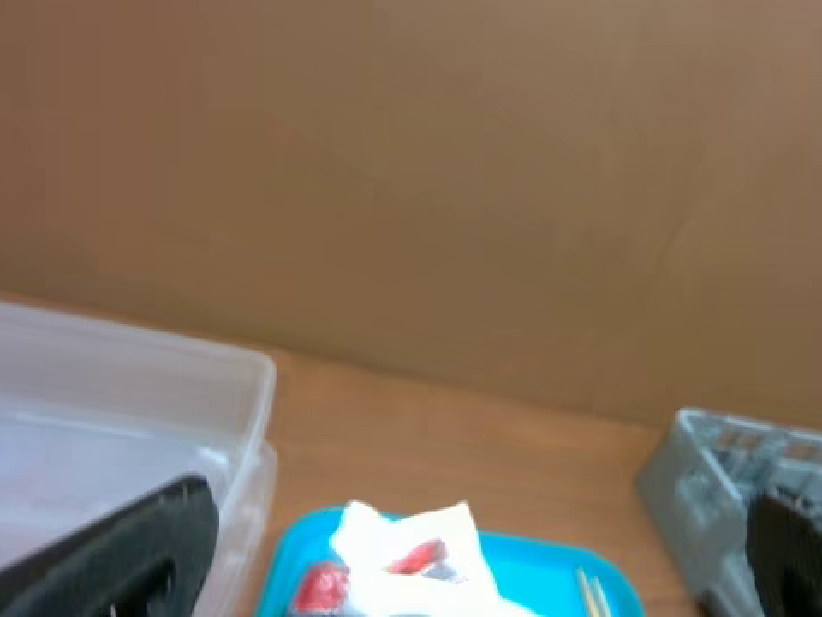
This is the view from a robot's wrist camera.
[request] how far left right up down to get on the teal tray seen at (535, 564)
[millimetres] Positive means left and down.
[reply] (-45, +350)
